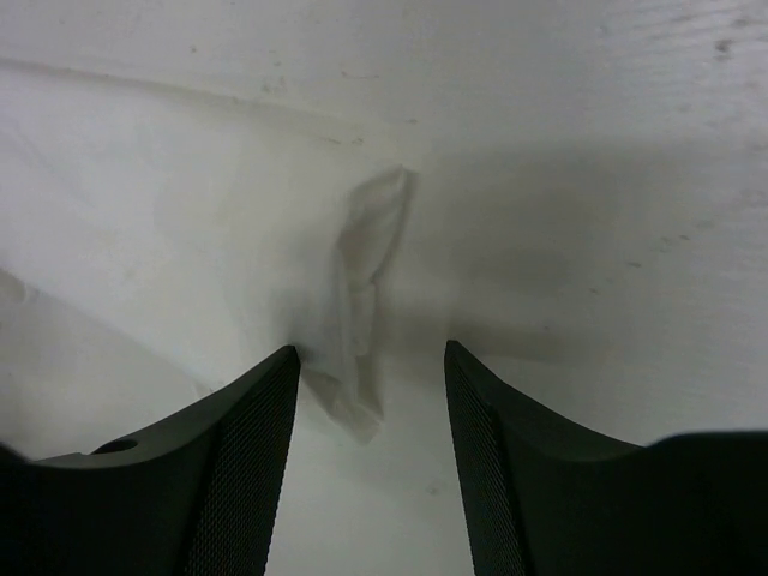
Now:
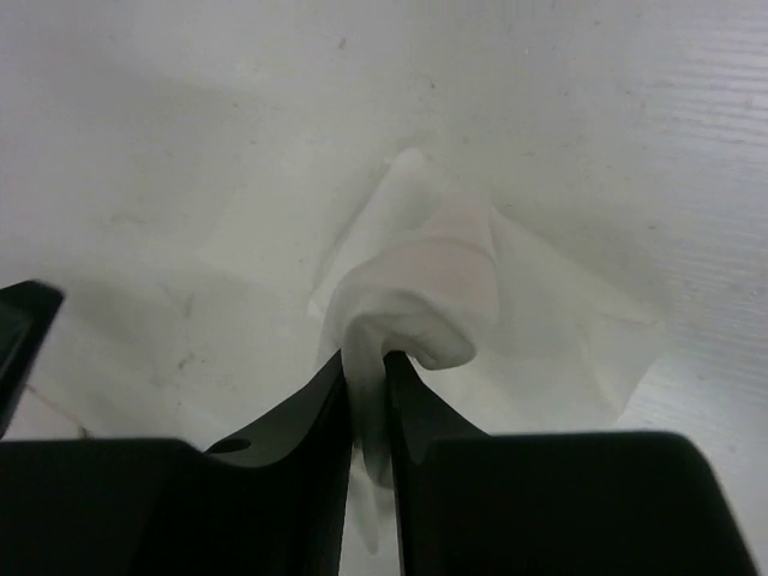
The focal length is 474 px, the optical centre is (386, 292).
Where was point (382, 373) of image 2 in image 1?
moved
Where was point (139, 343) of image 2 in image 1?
out of view
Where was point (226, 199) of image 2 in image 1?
out of view
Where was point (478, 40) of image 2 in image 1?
out of view
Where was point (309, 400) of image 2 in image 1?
on the gripper
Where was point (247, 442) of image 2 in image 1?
on the gripper
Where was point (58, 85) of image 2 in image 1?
out of view
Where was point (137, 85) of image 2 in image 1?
out of view
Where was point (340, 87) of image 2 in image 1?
out of view
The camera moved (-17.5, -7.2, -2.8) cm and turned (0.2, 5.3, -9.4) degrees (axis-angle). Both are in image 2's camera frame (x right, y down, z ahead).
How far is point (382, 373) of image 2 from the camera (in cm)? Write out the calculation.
Match in image 1: it moved, so can't triangulate
Estimated depth ≈ 13.4 cm
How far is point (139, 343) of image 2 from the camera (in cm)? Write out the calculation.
Match in image 1: out of view, so can't triangulate
Estimated depth ≈ 37.7 cm
